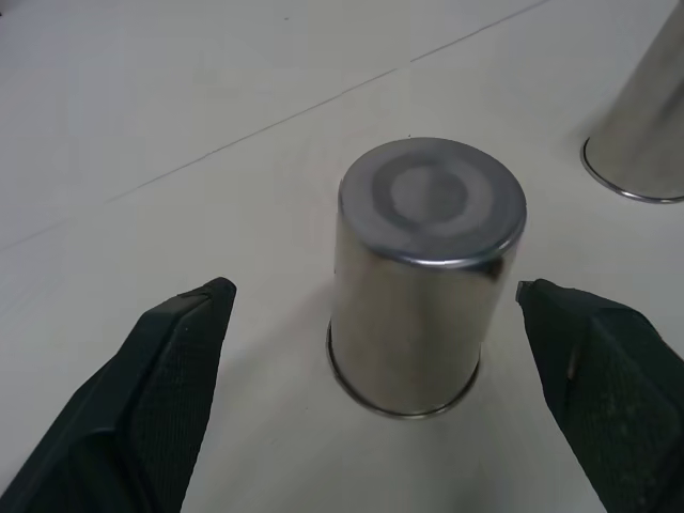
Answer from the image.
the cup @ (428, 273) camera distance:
97 millimeters
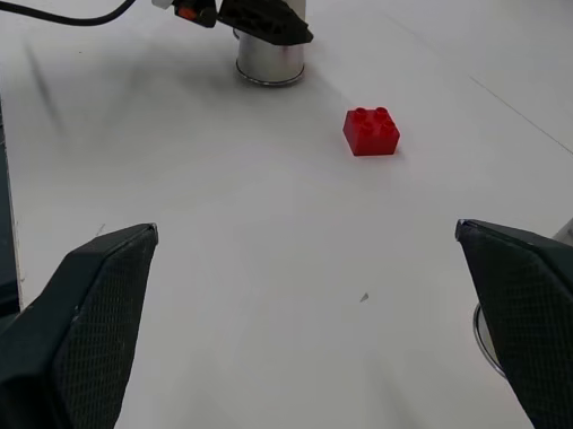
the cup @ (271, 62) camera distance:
350 millimeters
